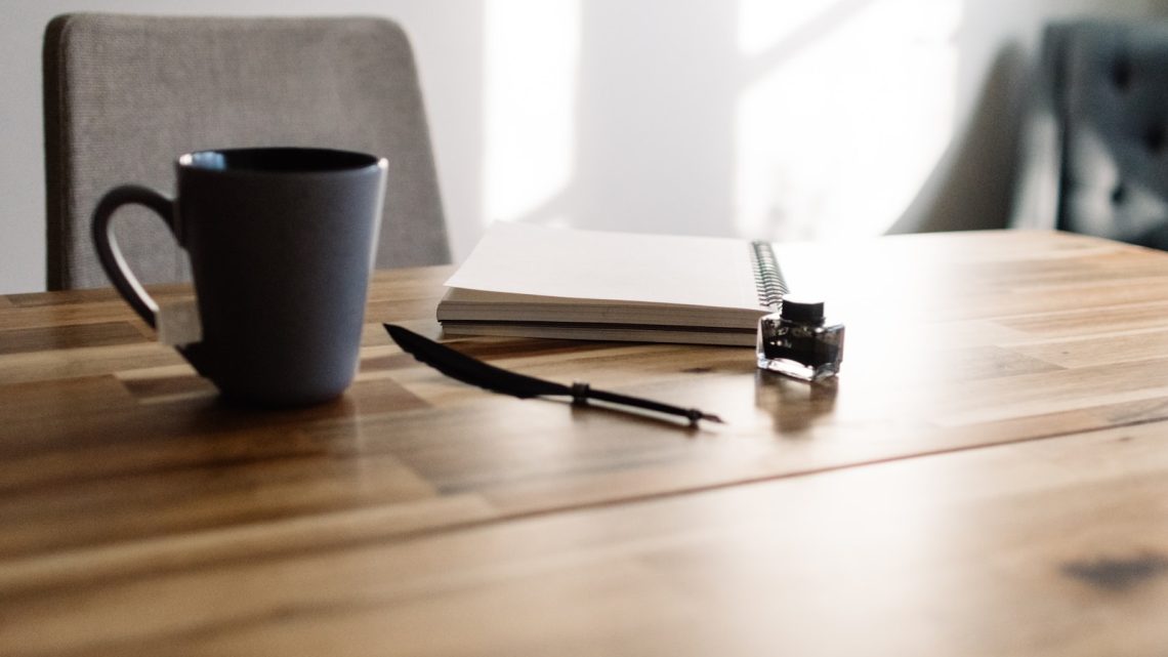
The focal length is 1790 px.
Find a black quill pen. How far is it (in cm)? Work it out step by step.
Location: (518, 382)
Edge pixels: (385, 329), (719, 422)
Span in the image = sqrt((719 - 385)**2 + (422 - 329)**2) = 347 px
Physical span ~ 15.3 cm
Distance from the camera = focal length * physical span / span in the image = 1790 * 15.3 / 347 = 78.9 cm
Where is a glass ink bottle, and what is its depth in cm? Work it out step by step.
Location: (800, 341)
Edge pixels: (758, 325), (842, 359)
Span in the image = sqrt((842 - 758)**2 + (359 - 325)**2) = 91 px
Physical span ~ 4.0 cm
Distance from the camera = focal length * physical span / span in the image = 1790 * 4.0 / 91 = 78.7 cm
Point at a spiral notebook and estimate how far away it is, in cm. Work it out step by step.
Location: (611, 288)
Edge pixels: (448, 285), (784, 288)
Span in the image = sqrt((784 - 448)**2 + (288 - 285)**2) = 336 px
Physical span ~ 16.6 cm
Distance from the camera = focal length * physical span / span in the image = 1790 * 16.6 / 336 = 88.4 cm
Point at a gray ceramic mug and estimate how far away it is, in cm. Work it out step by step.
Location: (265, 265)
Edge pixels: (223, 151), (317, 401)
Span in the image = sqrt((317 - 223)**2 + (401 - 151)**2) = 267 px
Physical span ~ 10.8 cm
Distance from the camera = focal length * physical span / span in the image = 1790 * 10.8 / 267 = 72.4 cm
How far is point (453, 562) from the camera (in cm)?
61.3
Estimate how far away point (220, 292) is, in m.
0.718
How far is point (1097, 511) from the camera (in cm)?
65.4
